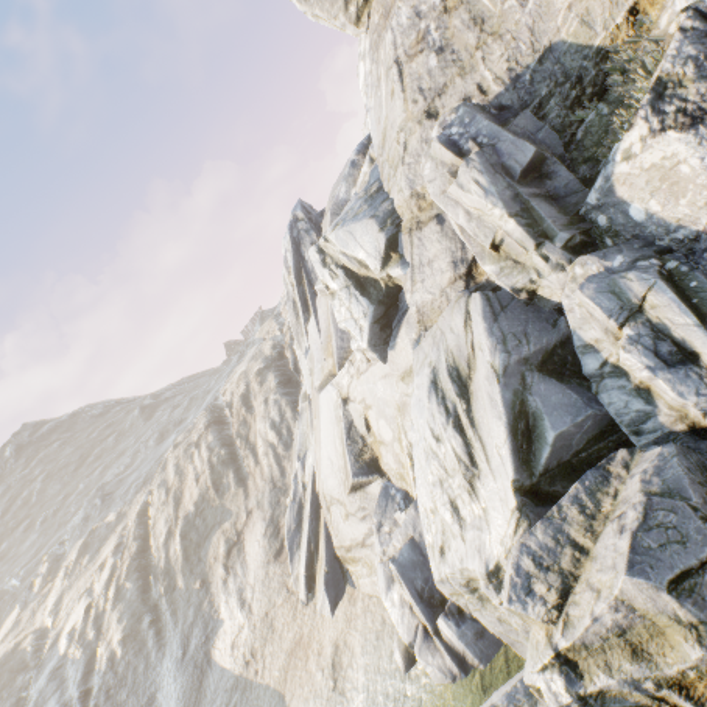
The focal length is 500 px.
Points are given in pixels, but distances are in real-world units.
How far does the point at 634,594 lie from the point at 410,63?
12.6 metres

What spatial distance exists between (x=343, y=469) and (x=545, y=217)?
41.9ft

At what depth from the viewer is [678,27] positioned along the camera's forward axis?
22.0 ft

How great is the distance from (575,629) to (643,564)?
4.79 feet

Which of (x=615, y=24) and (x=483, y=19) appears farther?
(x=483, y=19)

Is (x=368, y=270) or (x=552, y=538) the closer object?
(x=552, y=538)

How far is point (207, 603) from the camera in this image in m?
27.8

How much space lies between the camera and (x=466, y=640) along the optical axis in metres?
11.7

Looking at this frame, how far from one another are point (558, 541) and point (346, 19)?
1750 cm

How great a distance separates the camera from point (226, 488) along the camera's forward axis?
110ft

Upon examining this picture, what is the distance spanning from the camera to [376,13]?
616 inches

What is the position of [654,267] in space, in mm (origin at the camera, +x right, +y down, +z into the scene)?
(4418, -1301, 7293)

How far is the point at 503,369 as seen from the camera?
29.3 feet

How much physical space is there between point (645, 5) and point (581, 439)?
22.5 ft

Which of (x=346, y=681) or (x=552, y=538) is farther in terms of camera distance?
(x=346, y=681)

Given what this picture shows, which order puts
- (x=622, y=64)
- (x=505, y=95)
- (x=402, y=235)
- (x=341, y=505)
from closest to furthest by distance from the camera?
1. (x=622, y=64)
2. (x=505, y=95)
3. (x=402, y=235)
4. (x=341, y=505)

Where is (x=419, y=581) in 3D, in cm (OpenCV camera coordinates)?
(162, 555, 1311)

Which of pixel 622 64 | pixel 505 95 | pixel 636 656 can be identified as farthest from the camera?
pixel 505 95

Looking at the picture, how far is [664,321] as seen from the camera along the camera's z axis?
7.07 m

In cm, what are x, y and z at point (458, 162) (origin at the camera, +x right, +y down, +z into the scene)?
(206, -377, 945)

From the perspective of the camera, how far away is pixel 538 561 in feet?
23.3

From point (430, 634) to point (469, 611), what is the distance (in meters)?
2.69

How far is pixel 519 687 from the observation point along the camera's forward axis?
9.44 m
